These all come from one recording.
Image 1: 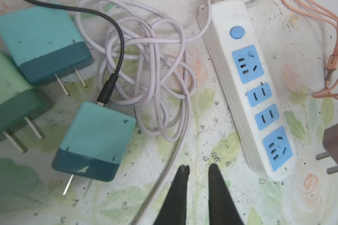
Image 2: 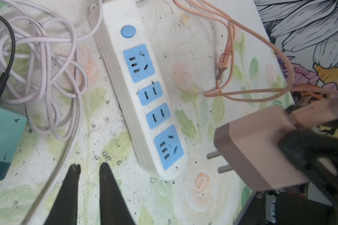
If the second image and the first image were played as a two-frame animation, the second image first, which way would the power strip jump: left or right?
Right

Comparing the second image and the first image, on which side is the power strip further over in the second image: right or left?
Left

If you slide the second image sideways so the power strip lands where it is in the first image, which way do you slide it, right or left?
Right

